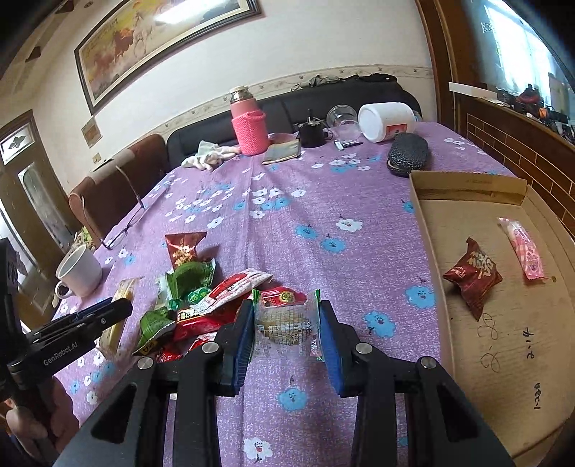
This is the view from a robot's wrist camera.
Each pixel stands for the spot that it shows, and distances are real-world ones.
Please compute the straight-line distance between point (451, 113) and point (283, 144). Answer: 1.357m
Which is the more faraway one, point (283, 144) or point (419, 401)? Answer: point (283, 144)
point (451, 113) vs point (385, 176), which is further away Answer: point (451, 113)
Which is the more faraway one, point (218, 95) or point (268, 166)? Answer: point (218, 95)
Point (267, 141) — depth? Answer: 0.520m
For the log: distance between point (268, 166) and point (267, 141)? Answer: 0.142m
